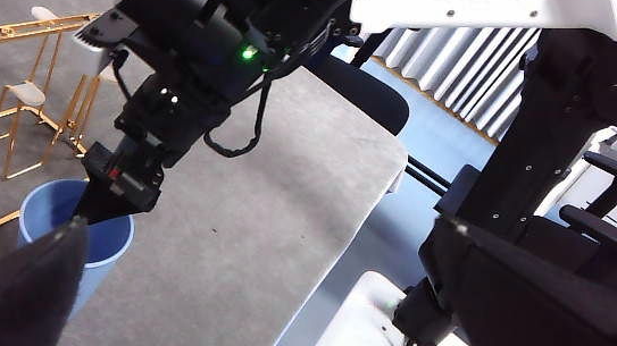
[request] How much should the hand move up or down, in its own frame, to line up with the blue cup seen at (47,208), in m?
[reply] down 0.132
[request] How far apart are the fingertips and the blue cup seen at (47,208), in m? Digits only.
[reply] 0.331
